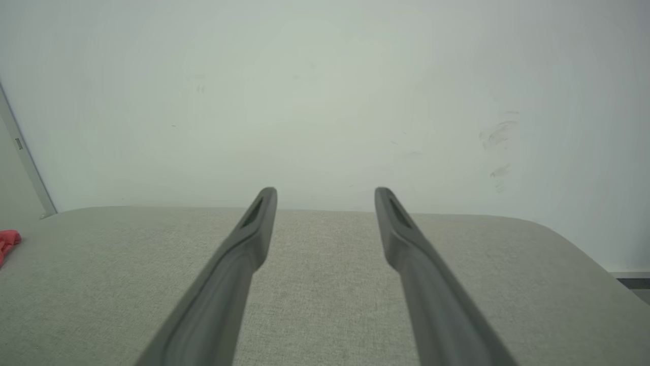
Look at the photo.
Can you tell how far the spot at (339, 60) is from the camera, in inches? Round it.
~23 in
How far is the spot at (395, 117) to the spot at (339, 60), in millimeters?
~188 mm
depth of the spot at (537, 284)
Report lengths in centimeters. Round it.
~29 cm
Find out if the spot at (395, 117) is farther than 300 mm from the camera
yes
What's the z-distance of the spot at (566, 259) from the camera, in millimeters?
~338 mm
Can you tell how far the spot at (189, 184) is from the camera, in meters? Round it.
~0.75 m
